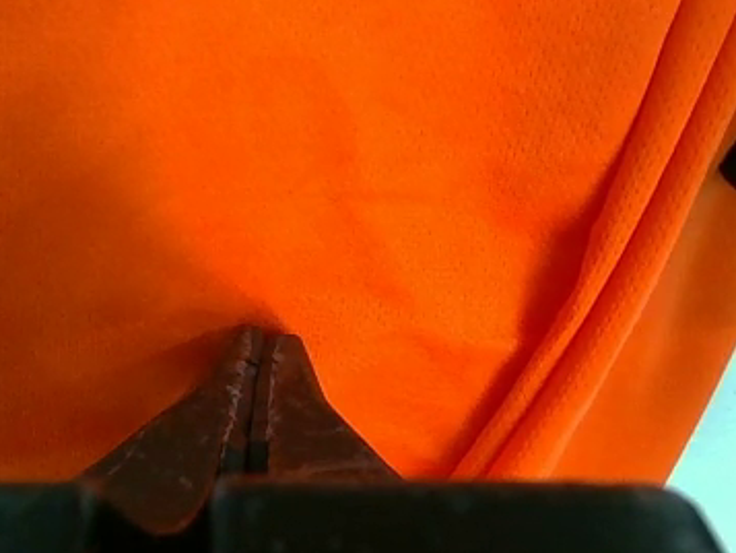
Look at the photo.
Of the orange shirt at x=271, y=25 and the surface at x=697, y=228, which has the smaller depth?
the orange shirt at x=271, y=25
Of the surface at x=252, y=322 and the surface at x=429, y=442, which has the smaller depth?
the surface at x=252, y=322
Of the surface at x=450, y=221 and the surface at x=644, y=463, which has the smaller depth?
the surface at x=450, y=221
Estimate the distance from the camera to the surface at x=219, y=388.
0.112 m
